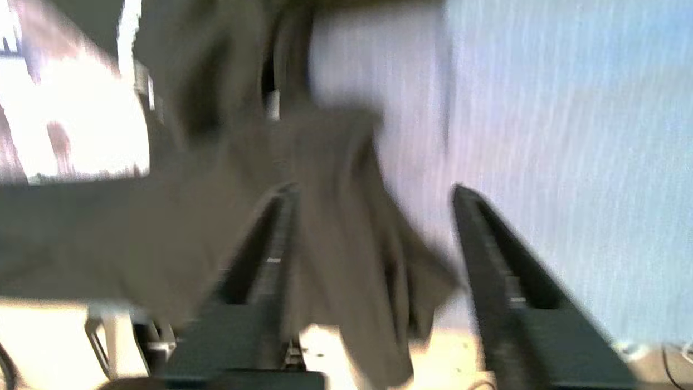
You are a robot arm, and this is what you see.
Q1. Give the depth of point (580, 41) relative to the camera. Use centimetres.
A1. Maybe 14.3 cm.

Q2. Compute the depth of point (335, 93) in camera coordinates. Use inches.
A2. About 6.3 in.

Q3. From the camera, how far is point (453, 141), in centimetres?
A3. Roughly 16.3 cm from the viewpoint.

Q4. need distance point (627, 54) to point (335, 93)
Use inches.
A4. Somewhere around 4.7 in.

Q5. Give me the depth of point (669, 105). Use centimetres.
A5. About 14.7 cm.

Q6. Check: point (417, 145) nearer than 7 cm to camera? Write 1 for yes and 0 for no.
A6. 0

